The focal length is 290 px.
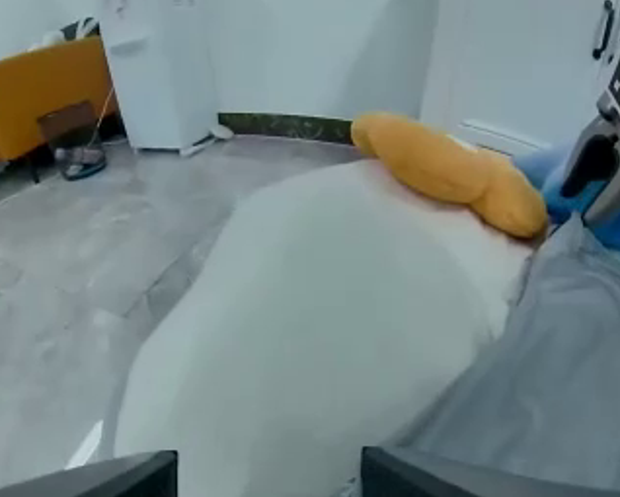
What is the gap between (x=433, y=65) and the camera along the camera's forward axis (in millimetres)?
550

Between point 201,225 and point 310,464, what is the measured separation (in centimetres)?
65.5

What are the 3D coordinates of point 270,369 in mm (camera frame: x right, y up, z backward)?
(-21, -66, -150)

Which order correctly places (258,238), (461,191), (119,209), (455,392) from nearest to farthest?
(455,392) < (258,238) < (461,191) < (119,209)

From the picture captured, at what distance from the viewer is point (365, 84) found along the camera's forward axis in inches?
40.21

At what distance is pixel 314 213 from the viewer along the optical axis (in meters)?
0.26

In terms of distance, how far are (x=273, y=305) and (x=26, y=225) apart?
103.2cm

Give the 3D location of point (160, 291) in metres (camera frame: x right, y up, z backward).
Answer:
(-0.281, -0.074, -0.510)

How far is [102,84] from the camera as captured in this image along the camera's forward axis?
42.75 inches

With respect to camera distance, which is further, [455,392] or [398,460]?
[455,392]

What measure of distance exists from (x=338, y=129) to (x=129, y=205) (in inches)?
31.28

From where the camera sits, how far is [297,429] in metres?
0.13

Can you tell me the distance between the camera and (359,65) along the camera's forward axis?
99.0 cm

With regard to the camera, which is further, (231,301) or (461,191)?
(461,191)

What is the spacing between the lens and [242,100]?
3.878 feet

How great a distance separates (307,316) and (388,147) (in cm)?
25.7

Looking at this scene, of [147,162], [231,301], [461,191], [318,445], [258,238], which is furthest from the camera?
[147,162]

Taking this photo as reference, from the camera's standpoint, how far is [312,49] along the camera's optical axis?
39.45 inches

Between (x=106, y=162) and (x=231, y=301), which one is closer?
(x=231, y=301)

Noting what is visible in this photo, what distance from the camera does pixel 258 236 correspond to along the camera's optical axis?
0.24 meters

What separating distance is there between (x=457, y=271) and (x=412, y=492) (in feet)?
0.74

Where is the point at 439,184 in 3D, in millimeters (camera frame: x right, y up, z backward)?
(146, 76, -329)

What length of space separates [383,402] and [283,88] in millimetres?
1210
